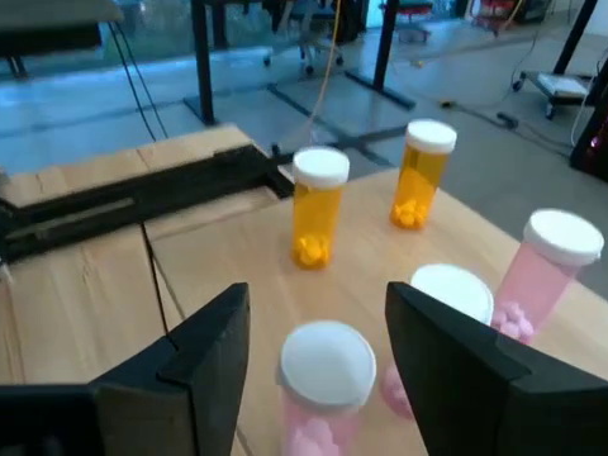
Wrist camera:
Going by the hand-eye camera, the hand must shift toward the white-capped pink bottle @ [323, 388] down.
